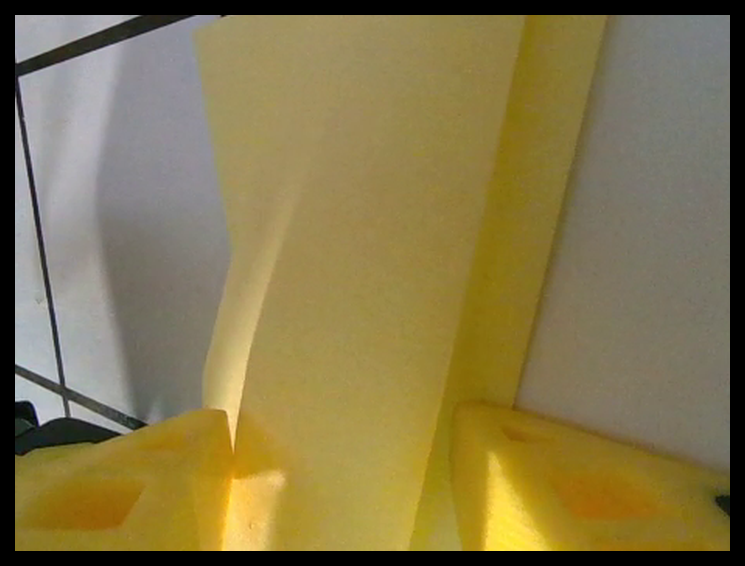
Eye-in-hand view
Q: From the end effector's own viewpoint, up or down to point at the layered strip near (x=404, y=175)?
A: Up
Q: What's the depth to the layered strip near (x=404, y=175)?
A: 3 in
